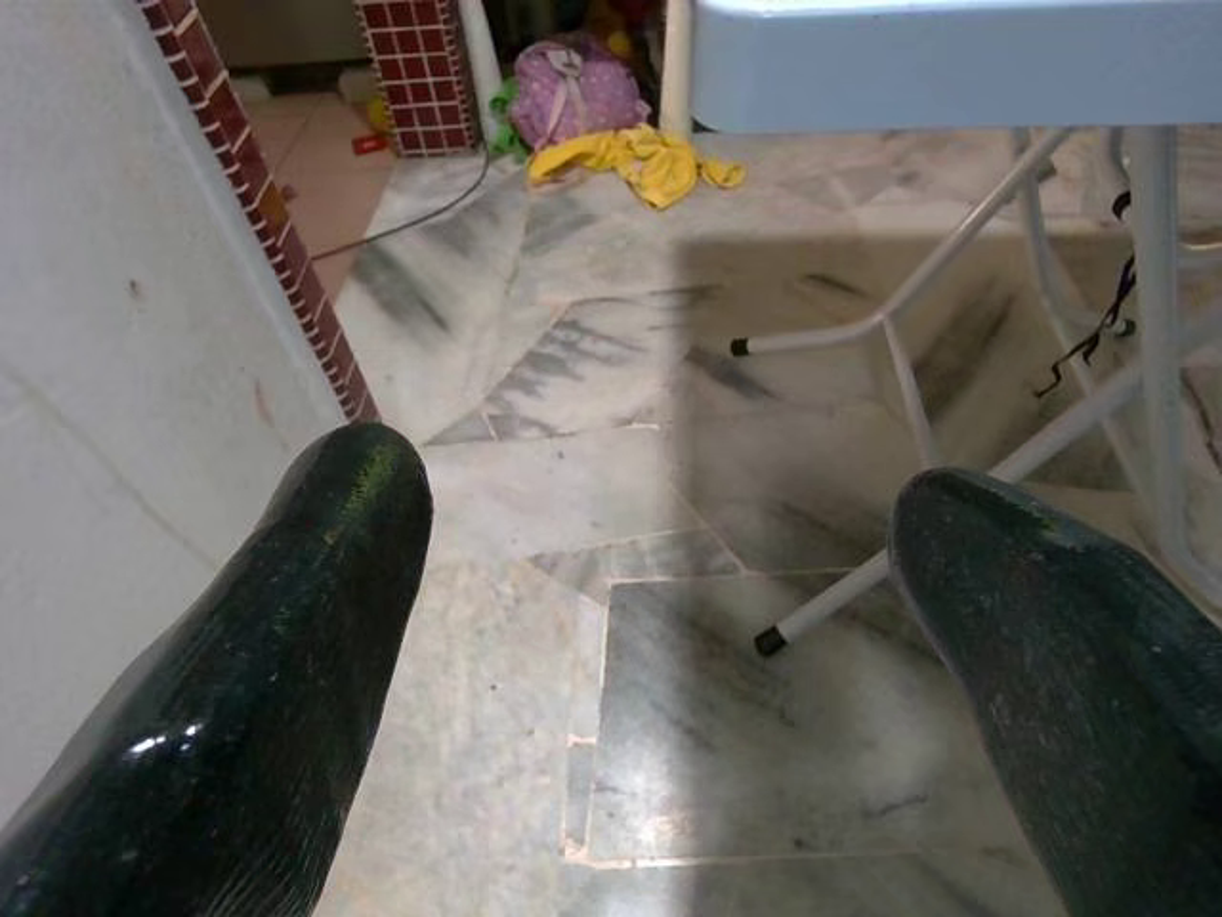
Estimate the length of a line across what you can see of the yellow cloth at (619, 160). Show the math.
Actual size ≈ 36.4 cm
Endpoints: (552, 146), (735, 185)
Apparent size = √((735 − 552)² + (185 − 146)²) = 187 px
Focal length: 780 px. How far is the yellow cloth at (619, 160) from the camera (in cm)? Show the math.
Distance from the camera = focal length × actual size / apparent size = 780 × 36.4 / 187 = 151.8 cm
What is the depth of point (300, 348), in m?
0.850
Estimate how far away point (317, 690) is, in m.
0.067
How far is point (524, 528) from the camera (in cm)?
100.5
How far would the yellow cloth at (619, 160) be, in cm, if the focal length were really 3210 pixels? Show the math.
Distance from the camera = focal length × actual size / apparent size = 3210 × 36.4 / 187 = 624.8 cm
